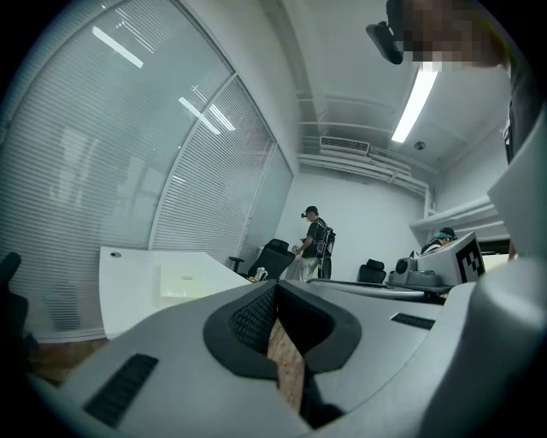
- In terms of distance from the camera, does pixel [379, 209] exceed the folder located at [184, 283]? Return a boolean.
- true
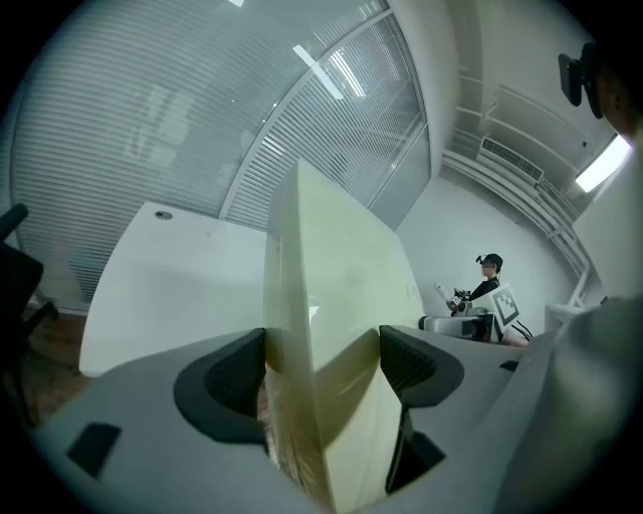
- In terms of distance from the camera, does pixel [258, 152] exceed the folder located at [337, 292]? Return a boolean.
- true
